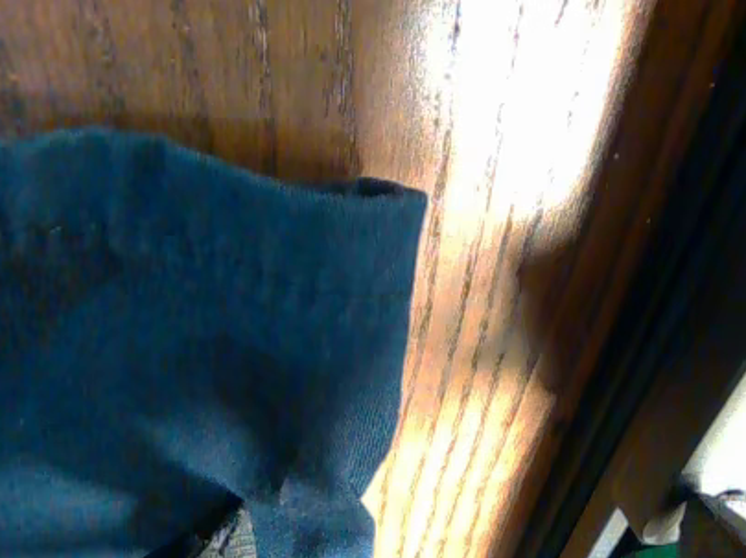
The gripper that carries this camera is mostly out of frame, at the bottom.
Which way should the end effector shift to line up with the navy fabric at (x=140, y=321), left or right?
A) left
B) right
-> A) left
